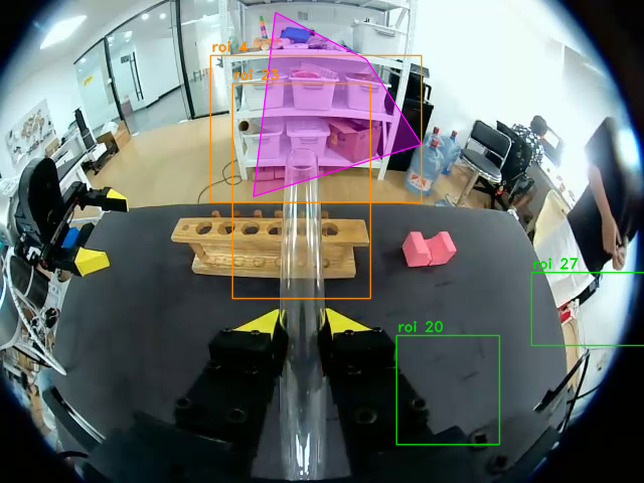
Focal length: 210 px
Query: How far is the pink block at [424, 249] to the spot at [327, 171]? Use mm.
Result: About 1550 millimetres.
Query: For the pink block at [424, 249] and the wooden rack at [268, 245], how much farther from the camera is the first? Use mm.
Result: Just about 54 millimetres.
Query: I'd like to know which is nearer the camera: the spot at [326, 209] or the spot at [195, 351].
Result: The spot at [195, 351] is nearer.
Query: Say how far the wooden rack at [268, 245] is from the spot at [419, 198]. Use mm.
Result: Around 1694 millimetres, point to point.
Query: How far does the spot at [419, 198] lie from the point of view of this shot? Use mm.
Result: Somewhere near 1591 millimetres.
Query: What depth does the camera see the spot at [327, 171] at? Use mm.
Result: Depth: 1737 millimetres.
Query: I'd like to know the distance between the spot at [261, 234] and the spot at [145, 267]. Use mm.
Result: I get 241 millimetres.
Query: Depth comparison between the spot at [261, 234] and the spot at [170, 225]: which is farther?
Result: I'd go with the spot at [170, 225].
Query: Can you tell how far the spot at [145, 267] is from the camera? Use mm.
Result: It's roughly 285 millimetres from the lens.
